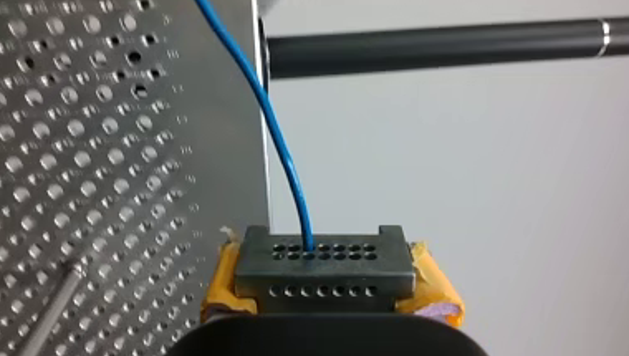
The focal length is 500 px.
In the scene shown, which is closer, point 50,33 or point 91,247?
point 50,33

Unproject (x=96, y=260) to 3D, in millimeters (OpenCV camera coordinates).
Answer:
(-146, 56, 335)

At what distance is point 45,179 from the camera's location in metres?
0.313

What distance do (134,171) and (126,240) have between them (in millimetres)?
50

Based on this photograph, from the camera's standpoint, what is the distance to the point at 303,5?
486 mm

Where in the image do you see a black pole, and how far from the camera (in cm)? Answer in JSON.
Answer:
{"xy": [460, 48], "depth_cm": 35.5}

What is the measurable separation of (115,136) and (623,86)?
53.9 cm

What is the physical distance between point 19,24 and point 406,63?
242 millimetres

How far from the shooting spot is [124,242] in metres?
0.335

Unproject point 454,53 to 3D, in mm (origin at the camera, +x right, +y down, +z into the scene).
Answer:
(99, -88, 356)

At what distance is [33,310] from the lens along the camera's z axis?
13.35 inches

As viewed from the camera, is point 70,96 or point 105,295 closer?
point 70,96

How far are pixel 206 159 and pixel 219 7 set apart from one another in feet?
0.308

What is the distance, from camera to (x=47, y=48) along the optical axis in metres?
0.290

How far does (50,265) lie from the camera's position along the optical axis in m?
0.332

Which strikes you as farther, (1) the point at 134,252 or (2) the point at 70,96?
(1) the point at 134,252

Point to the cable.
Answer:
(282,144)

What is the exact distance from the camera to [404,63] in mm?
355

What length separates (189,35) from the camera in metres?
0.300
